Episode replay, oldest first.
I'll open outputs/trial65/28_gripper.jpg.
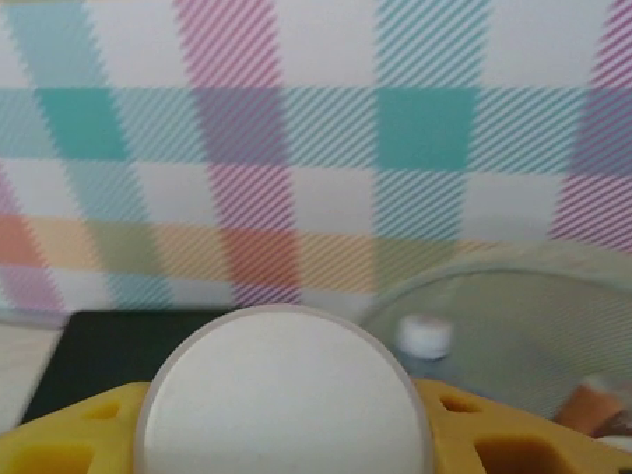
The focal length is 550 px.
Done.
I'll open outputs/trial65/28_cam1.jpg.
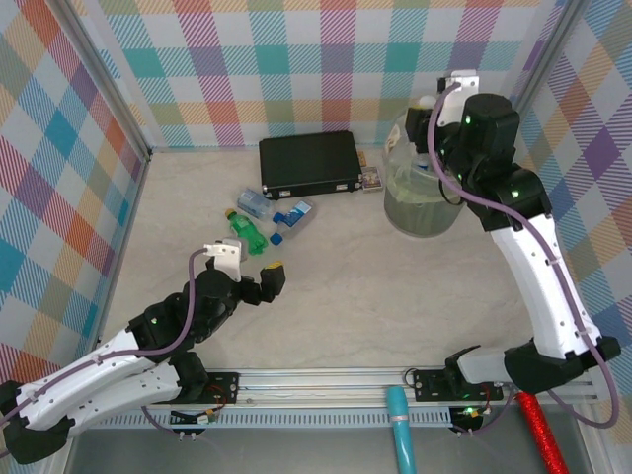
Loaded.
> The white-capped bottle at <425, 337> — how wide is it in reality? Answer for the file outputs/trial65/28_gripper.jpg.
~3.4 cm
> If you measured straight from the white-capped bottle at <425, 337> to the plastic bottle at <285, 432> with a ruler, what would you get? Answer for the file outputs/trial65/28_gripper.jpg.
~30.2 cm
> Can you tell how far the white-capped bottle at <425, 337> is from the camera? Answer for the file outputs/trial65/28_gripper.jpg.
~34.8 cm
